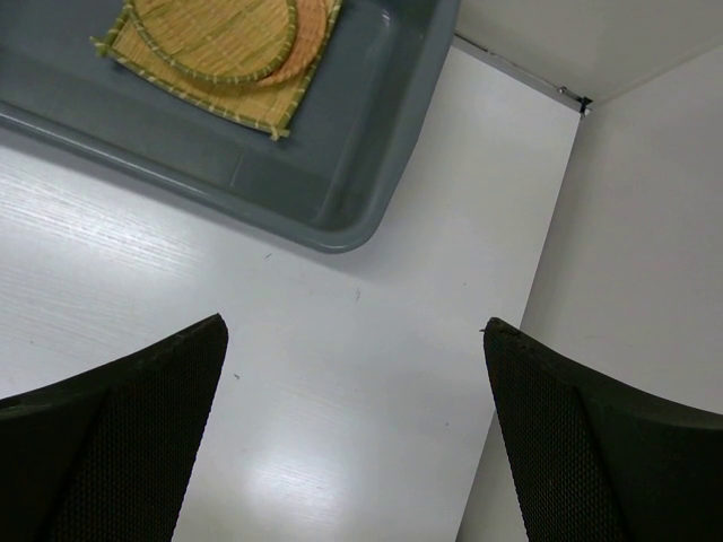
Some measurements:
Which has more distance from the camera: the surface at x=514, y=417 or the mat seen at x=141, y=58?

The mat seen at x=141, y=58.

Which has more distance from the camera: the surface at x=101, y=430 or the surface at x=619, y=298?

The surface at x=619, y=298.

Which has more distance from the camera: the surface at x=434, y=117 or the surface at x=113, y=223?

The surface at x=434, y=117.

How far away does the surface at x=333, y=299 sit from the point where this was shot?

54.9 cm.

